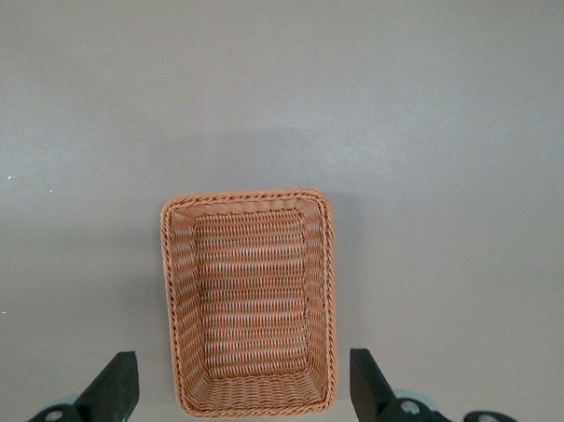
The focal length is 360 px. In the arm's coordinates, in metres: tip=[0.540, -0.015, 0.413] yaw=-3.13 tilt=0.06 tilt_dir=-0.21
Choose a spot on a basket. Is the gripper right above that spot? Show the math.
Basket: pixel (248, 255)
Going straight down, the gripper lands at: (272, 236)
Offset right in the picture ≈ -0.039 m
Offset up in the picture ≈ -0.031 m
Picture right, in the arm's axes = (cos(yaw), sin(yaw)) = (cos(-3.13), sin(-3.13)) = (-1.000, -0.012)
Picture up, in the arm's axes = (-sin(yaw), cos(yaw)) = (0.012, -1.000)
Move = offset right × picture right + offset up × picture up = -0.039 × (-1.000, -0.012) + (-0.031) × (0.012, -1.000) = (0.039, 0.031) m
Goal = tip + move = (0.540, -0.015) + (0.039, 0.031) = (0.579, 0.016) m
Distance to move = √(0.039² + 0.031²) = 0.050 m
Lined up (within 0.02 m)? 0.050 ≥ 0.02, so no
